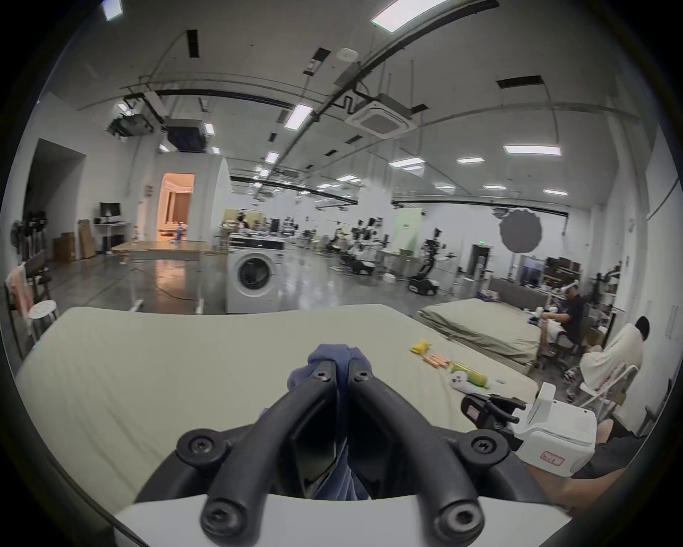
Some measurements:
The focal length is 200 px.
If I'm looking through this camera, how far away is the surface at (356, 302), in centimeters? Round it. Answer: It's 322 cm away.
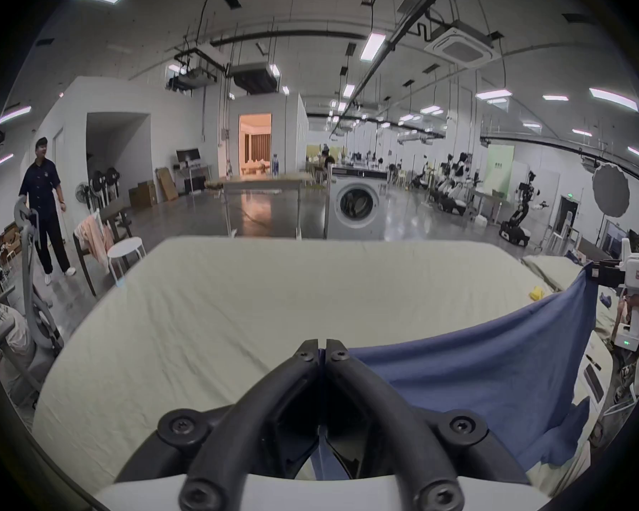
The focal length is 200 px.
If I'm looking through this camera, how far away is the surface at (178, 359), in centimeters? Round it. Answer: It's 33 cm away.
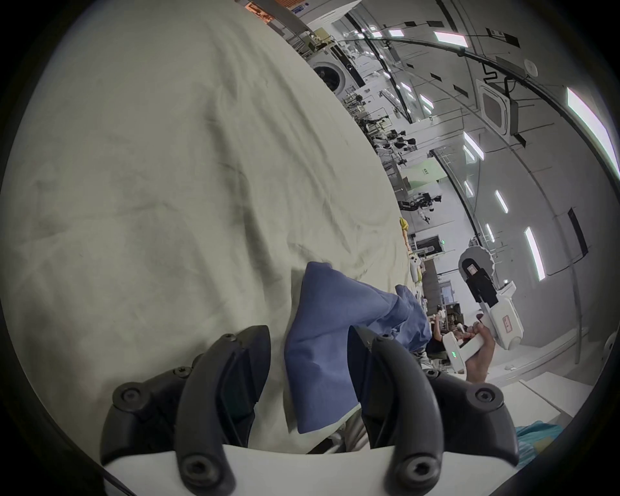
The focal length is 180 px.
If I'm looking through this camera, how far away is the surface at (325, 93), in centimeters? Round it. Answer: It's 48 cm away.
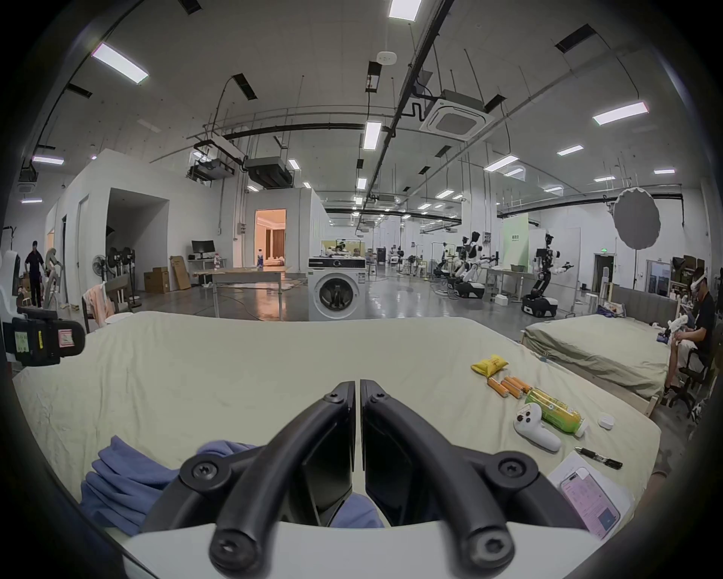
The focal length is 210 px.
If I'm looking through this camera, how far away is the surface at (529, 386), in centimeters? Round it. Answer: It's 43 cm away.
